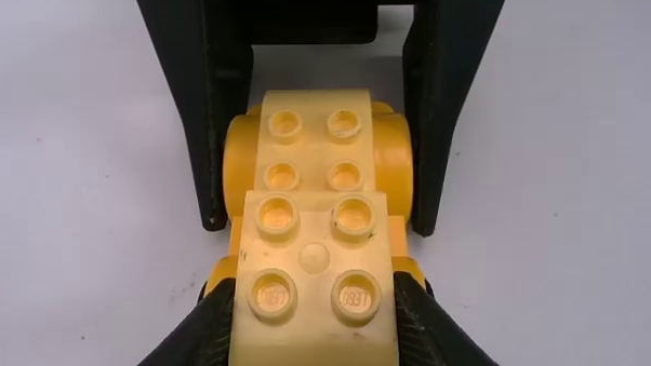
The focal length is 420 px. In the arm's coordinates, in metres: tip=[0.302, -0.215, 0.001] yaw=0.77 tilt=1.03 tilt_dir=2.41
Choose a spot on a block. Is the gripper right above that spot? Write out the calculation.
Block: pixel (314, 362)
Where the gripper would land: (316, 298)
Gap right in the picture ≈ 0.000 m
Gap up in the picture ≈ -0.014 m
Picture right, in the arm's axes = (cos(yaw), sin(yaw)) = (cos(0.77), sin(0.77)) = (0.718, 0.696)
Picture up, in the arm's axes = (-sin(yaw), cos(yaw)) = (-0.696, 0.718)
Move = gap right × picture right + gap up × picture up = 0.000 × (0.718, 0.696) + (-0.014) × (-0.696, 0.718) = (0.010, -0.010) m
New position = tip + move = (0.302, -0.215) + (0.010, -0.010) = (0.312, -0.225) m
Distance to move = √(0.010² + (-0.010)²) = 0.014 m
Lined up (within 0.02 m)? 0.014 < 0.02, so yes
